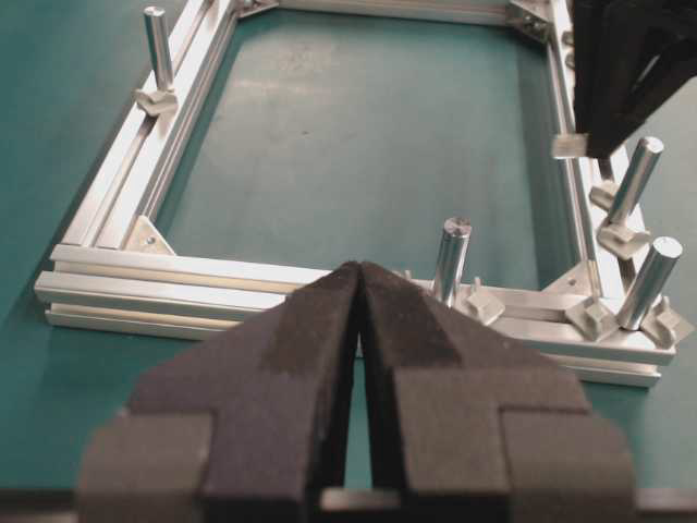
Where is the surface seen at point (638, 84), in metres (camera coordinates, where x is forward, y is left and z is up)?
(0.296, -0.129, 0.074)

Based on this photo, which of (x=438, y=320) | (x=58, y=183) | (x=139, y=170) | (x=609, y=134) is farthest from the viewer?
(x=58, y=183)

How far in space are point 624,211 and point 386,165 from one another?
14.8cm

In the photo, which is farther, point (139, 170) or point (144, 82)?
point (144, 82)

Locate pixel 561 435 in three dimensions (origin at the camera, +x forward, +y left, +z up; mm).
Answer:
(71, -23, -18)

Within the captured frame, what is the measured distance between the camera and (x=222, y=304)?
33.1 cm

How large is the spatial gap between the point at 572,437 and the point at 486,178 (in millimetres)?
379

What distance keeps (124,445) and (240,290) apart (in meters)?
0.275

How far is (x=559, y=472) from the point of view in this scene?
68 millimetres

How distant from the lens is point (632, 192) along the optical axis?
35.4 centimetres

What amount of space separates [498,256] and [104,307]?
21.3cm

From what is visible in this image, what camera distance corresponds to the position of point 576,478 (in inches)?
2.66

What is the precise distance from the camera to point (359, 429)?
31.4cm

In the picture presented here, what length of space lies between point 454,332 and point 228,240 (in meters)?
0.307

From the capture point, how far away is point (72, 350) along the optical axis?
1.123ft

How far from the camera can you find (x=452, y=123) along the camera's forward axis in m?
0.475

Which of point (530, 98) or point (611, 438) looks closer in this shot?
point (611, 438)

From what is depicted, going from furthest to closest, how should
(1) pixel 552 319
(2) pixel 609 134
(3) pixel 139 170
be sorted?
(3) pixel 139 170
(1) pixel 552 319
(2) pixel 609 134

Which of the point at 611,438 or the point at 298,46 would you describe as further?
the point at 298,46

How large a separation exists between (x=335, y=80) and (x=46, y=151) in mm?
207

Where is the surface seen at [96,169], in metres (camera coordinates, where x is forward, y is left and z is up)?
(0.436, 0.151, 0.055)

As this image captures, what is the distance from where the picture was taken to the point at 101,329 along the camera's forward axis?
348mm

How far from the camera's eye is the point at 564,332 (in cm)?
32.3
